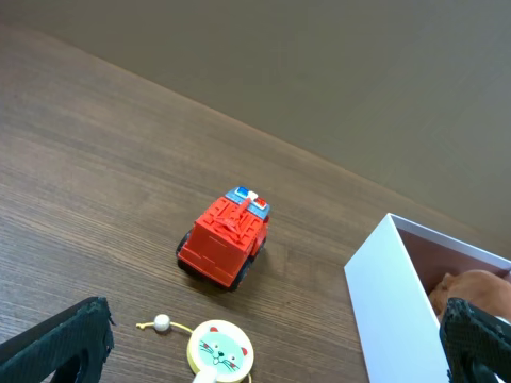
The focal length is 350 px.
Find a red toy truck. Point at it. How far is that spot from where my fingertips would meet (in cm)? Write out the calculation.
Where the fingertips would meet: pixel (274, 314), depth: about 9.5 cm
Red toy truck: pixel (220, 245), depth: about 27.0 cm
Ahead = object depth - fingertip depth = 27.0 - 9.5 = 17.5 cm
Right of the fingertips: about -4.3 cm
Down from the fingertips: about 0.8 cm
Total distance = sqrt(ahead^2 + right^2 + down^2) = sqrt(17.5^2 + (-4.3)^2 + 0.8^2) = 18.0 cm
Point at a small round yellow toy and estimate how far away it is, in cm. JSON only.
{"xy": [218, 346], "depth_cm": 25.7}
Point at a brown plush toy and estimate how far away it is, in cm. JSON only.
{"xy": [476, 286], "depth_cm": 35.3}
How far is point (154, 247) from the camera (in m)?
0.314
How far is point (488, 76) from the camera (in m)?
0.546
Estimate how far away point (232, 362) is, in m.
0.251
